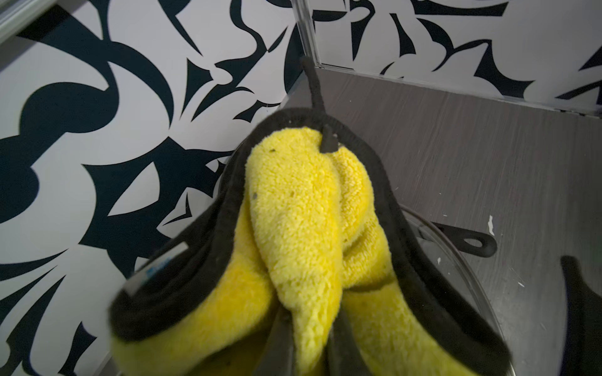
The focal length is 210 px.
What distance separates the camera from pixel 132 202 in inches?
16.24

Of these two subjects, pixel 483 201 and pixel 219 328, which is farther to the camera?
pixel 483 201

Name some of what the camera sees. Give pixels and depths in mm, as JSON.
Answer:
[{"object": "fluffy bright-yellow microfibre cloth", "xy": [293, 211], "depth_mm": 74}]

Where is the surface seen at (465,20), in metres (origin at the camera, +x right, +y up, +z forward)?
(0.333, 0.316, 0.442)

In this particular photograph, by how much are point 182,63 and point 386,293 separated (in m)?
0.495

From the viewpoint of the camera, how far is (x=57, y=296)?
0.361 meters

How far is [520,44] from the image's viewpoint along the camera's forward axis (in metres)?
0.429

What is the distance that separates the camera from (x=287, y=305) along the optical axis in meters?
0.066

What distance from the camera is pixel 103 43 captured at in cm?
31.1

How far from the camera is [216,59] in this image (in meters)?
0.460

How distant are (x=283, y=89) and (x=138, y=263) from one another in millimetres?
571

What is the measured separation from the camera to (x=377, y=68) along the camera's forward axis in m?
0.620

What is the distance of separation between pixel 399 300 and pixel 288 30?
703 millimetres

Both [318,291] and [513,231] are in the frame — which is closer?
[318,291]

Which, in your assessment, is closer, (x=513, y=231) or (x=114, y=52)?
(x=114, y=52)

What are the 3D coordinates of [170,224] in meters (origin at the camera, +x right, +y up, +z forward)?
(-0.320, -0.096, 0.493)

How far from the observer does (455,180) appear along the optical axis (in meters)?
0.428

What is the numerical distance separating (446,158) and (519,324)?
28.3 centimetres
